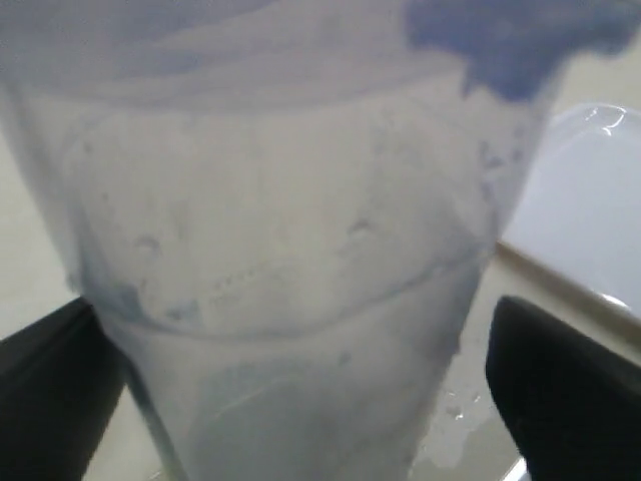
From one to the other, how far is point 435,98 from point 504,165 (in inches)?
3.85

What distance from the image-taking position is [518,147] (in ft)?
1.06

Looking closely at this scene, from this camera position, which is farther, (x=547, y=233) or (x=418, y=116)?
(x=418, y=116)

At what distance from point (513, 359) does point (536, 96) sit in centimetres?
32.2

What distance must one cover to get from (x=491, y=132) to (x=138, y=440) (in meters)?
0.28

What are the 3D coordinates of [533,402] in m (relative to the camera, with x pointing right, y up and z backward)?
(0.043, -0.037, -0.101)

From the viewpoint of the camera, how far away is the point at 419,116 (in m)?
0.36

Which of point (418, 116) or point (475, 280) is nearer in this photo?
point (475, 280)

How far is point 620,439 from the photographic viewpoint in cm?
7.4

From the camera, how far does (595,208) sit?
27.4 centimetres

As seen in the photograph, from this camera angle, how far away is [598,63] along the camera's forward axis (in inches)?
16.72

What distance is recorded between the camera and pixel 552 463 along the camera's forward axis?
3.69 inches

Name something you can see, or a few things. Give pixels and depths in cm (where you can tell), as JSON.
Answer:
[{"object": "white tray", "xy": [591, 200], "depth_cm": 27.9}, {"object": "container", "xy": [291, 282]}]

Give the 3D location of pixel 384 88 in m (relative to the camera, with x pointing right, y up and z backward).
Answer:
(0.051, 0.100, -0.382)

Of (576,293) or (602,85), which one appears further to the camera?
(602,85)

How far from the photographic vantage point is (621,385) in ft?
0.26

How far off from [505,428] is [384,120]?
227mm

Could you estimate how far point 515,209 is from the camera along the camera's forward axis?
0.899 ft
